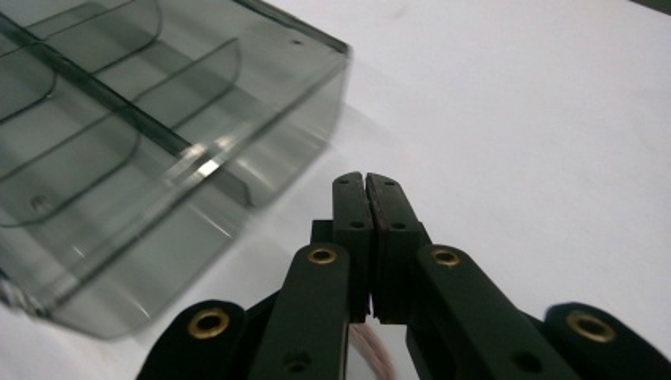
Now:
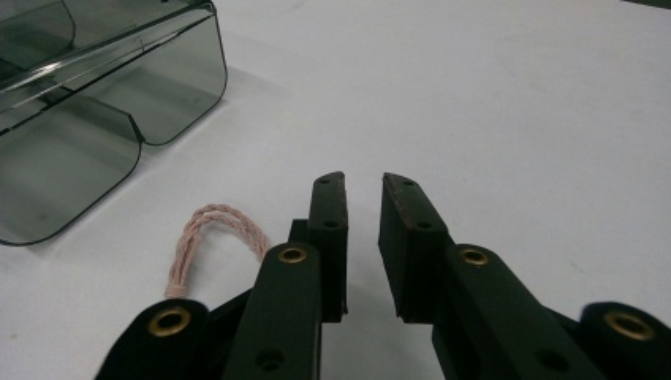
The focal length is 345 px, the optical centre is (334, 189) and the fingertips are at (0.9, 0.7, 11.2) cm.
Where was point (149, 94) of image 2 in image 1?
[274, 143]
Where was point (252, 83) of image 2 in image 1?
[356, 122]
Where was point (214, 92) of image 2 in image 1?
[322, 137]
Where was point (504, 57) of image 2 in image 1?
[637, 121]
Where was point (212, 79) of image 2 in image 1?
[324, 120]
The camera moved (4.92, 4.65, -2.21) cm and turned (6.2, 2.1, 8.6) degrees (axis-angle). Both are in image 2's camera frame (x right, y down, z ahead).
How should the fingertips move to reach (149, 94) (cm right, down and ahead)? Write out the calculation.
In image 1: (274, 143)
Lens distortion: small
Without the rotation = (274, 143) rotated by (-6.2, -2.1, -8.6) degrees = (258, 191)
Shift in x = 258 − 149 = 109 px
Pixels from centre = 258 − 334 = -76 px
Depth = (focal length × move right − pixels from centre × move ahead) ÷ shift = (345 × 4.92 − (-76) × (-2.21)) ÷ 109 = (1697.4 − 167.96) ÷ 109 = 1529.44 ÷ 109 = 14.0 cm
Right of the camera = (x − centre x) × depth ÷ focal length = (149 − 334) × 14.0 ÷ 345 = -7.5 cm
Down from the camera = (y − centre y) × depth ÷ focal length = (94 − 189) × 14.0 ÷ 345 = -3.9 cm
From the fingertips = (right, down, depth) − fingertips = (-7.5, -3.9, 14.0) − (0.9, 0.7, 11.2) = (-8.4, -4.6, 2.8) cm
Would closing now pinch that exact spot? no
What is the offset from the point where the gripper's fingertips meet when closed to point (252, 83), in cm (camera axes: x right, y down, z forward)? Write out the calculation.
In image 1: (356, 122)
Lens distortion: small
Without the rotation = (356, 122) rotated by (-6.2, -2.1, -8.6) degrees = (336, 158)
Shift in x = 336 − 252 = 84 px
Pixels from centre = 336 − 334 = 2 px
Depth = (focal length × move right − pixels from centre × move ahead) ÷ shift = (345 × 4.92 − 2 × (-2.21)) ÷ 84 = (1697.4 − (-4.42)) ÷ 84 = 1701.82 ÷ 84 = 20.3 cm
Right of the camera = (x − centre x) × depth ÷ focal length = (252 − 334) × 20.3 ÷ 345 = -4.8 cm
Down from the camera = (y − centre y) × depth ÷ focal length = (83 − 189) × 20.3 ÷ 345 = -6.2 cm
From the fingertips = (right, down, depth) − fingertips = (-4.8, -6.2, 20.3) − (0.9, 0.7, 11.2) = (-5.7, -6.9, 9.1) cm
Would closing now pinch that exact spot? no
